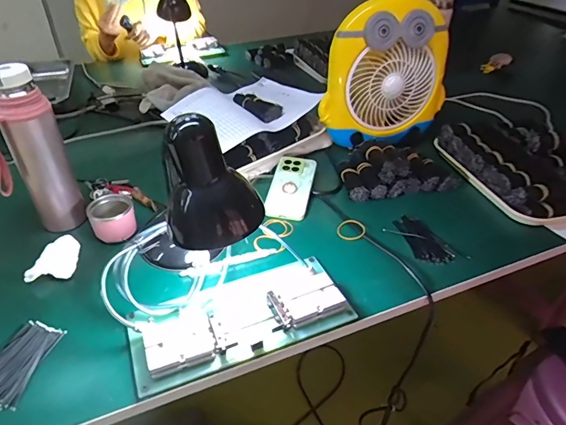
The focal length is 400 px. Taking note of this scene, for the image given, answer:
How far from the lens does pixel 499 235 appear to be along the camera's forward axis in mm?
684

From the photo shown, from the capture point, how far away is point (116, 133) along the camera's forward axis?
85.0 centimetres

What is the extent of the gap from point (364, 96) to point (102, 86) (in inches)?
29.71

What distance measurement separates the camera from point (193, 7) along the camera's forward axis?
1.436m

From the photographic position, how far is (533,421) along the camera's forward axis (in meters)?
0.741

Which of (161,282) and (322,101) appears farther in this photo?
(322,101)

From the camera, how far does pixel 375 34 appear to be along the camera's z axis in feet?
2.429

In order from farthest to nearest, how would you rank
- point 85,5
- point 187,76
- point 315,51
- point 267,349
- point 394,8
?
point 85,5 → point 315,51 → point 187,76 → point 394,8 → point 267,349

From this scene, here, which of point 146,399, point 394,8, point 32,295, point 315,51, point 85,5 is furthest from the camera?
point 85,5

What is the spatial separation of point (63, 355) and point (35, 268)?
15.2 cm

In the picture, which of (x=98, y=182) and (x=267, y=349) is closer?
(x=267, y=349)

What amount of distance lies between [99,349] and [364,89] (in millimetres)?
653

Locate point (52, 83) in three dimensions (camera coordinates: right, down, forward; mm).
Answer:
(-704, -393, 1163)

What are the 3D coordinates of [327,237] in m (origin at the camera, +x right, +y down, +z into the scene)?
(0.071, 0.041, 0.653)

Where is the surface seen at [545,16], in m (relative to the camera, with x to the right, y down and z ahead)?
(1.182, -0.885, 1.877)

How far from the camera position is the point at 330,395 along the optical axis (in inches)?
47.15

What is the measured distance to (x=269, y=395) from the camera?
3.846ft

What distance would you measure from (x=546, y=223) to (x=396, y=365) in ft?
2.306

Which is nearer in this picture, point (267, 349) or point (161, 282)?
point (267, 349)

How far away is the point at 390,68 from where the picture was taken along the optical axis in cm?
78.3

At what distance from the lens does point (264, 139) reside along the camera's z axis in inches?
30.56

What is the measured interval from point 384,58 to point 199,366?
64.0 cm

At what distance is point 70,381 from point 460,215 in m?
0.646
